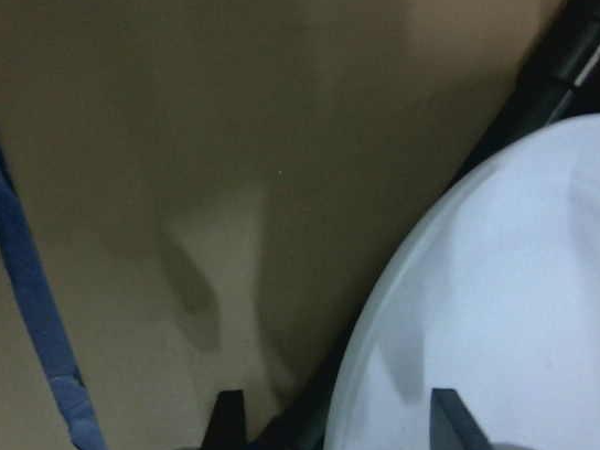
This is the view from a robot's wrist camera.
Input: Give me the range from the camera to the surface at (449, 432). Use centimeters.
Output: 13.2 centimeters
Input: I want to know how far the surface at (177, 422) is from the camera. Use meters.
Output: 0.182 meters
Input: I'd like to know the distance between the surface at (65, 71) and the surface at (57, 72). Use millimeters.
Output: 2 millimeters
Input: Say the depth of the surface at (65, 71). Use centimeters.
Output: 13.5 centimeters
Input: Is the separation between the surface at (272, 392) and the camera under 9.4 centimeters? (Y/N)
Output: N
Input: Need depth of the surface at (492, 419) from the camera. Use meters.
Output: 0.193 meters
